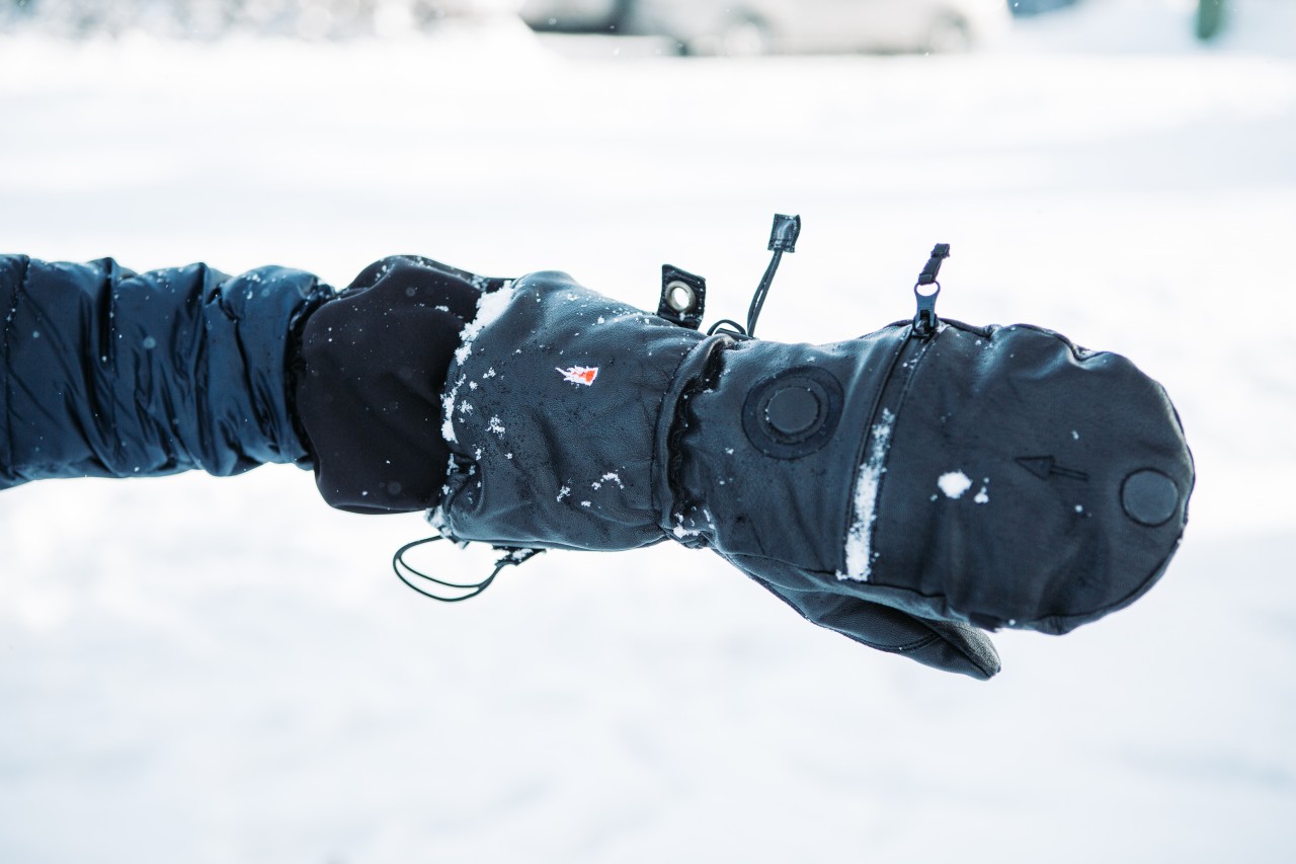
Can you tell if the rubber circular patch at (794, 412) is more than 27 centimeters away from the camera?
Answer: Yes
camera to the black mitten at (823, 465) distance pls
Answer: About 45.4 centimeters.
Work out how far the rubber circular patch at (794, 412) is from the black mitten at (823, 465).
Answer: Approximately 2.6 centimeters.
I'd like to know the distance between the surface at (417, 409) and the surface at (446, 481).
Answer: That's roughly 3.7 centimeters.
